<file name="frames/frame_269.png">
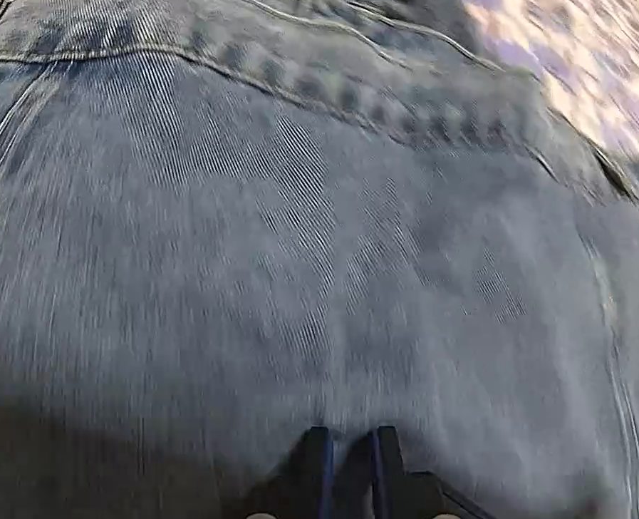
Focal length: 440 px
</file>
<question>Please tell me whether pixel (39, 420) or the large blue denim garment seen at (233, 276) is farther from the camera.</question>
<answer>The large blue denim garment seen at (233, 276)</answer>
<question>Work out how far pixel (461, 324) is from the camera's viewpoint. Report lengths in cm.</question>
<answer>15.4 centimeters</answer>
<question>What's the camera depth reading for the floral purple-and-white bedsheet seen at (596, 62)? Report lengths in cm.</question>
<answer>30.3 centimeters</answer>
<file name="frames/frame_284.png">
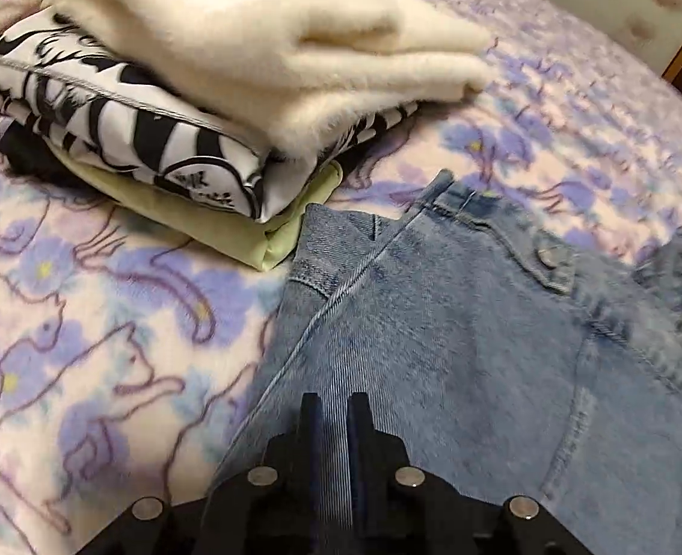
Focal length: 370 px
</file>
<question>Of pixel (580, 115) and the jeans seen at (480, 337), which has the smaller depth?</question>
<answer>The jeans seen at (480, 337)</answer>
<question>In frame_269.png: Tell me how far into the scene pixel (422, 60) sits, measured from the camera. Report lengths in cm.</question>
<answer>19.5 centimeters</answer>
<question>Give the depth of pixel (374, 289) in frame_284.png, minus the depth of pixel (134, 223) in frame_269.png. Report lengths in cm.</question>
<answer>4.1 centimeters</answer>
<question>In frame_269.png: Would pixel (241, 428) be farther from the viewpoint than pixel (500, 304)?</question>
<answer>No</answer>
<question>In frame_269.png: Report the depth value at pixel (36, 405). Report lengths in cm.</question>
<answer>9.3 centimeters</answer>
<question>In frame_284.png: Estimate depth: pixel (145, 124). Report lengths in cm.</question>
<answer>14.7 centimeters</answer>
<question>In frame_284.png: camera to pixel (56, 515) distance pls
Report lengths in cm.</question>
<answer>11.3 centimeters</answer>
